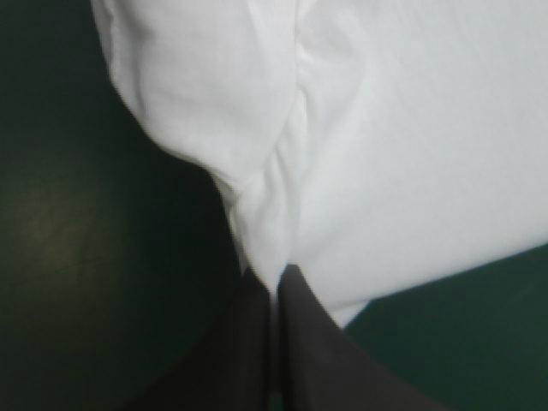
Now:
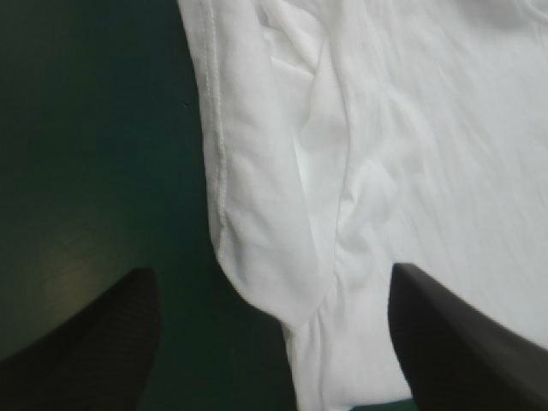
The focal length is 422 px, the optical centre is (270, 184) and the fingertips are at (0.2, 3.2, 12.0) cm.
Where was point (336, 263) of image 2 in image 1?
[301, 72]
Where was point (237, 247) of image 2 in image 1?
[136, 45]
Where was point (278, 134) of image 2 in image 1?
out of view
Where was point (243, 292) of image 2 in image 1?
[147, 125]
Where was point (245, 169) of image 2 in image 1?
out of view
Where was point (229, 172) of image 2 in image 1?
out of view
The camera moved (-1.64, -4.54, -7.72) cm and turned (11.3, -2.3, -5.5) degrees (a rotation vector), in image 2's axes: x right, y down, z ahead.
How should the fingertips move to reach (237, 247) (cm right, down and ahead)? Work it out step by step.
Same point in image 1: (136, 45)
Lens distortion: small
Corrected for the turn = (136, 45) rotated by (-11.3, 2.3, 5.5) degrees = (169, 123)
Parallax in y = 123 - 247 = -124 px
Pixels from centre = 123 - 184 = -61 px
Depth = (focal length * move down - pixels from centre * move ahead) / parallax = (422 * (-4.54) - (-61) * (-7.72)) / (-124) = (-1915.88 - 470.92) / (-124) = -2386.8 / (-124) = 19.2 cm
Right of the camera = (x - centre x) * depth / focal length = (237 - 270) * 19.2 / 422 = -1.5 cm
Down from the camera = (y - centre y) * depth / focal length = (247 - 184) * 19.2 / 422 = 2.9 cm
Offset = (right, down, depth) - fingertips = (-1.5, 2.9, 19.2) - (0.2, 3.2, 12.0) = (-1.7, -0.3, 7.2) cm
Between the fingers? no
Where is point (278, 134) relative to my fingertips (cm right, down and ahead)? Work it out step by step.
Same point in image 1: out of view, so can't triangulate
Depth by eye ~ 19.1 cm
Right of the camera = (x - centre x) * depth / focal length = (278 - 270) * 19.1 / 422 = 0.4 cm
Down from the camera = (y - centre y) * depth / focal length = (134 - 184) * 19.1 / 422 = -2.3 cm
Offset = (right, down, depth) - fingertips = (0.4, -2.3, 19.1) - (0.2, 3.2, 12.0) = (0.2, -5.5, 7.1) cm
Between the fingers? no
